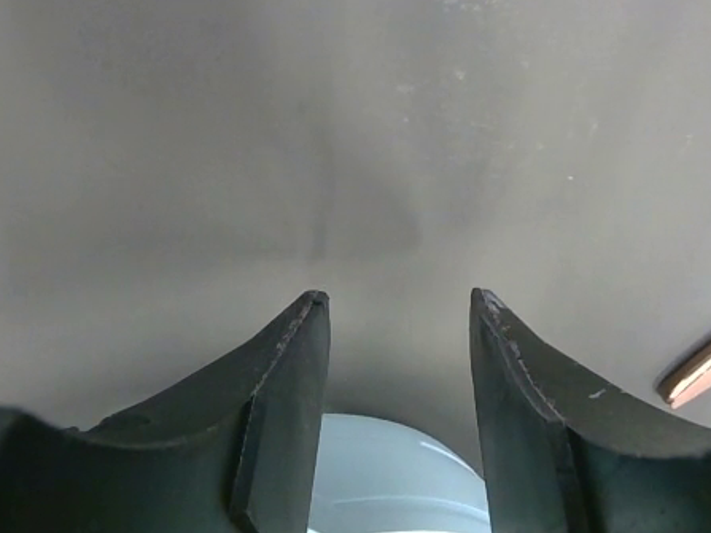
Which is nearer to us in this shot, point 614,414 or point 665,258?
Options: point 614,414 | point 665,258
point 614,414
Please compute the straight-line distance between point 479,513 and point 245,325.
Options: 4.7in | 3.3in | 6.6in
3.3in
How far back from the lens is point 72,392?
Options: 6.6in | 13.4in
6.6in
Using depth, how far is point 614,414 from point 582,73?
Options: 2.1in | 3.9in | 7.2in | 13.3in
3.9in
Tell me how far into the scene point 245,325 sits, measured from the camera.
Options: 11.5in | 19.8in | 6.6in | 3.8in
6.6in
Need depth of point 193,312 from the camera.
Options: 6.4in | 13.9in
6.4in
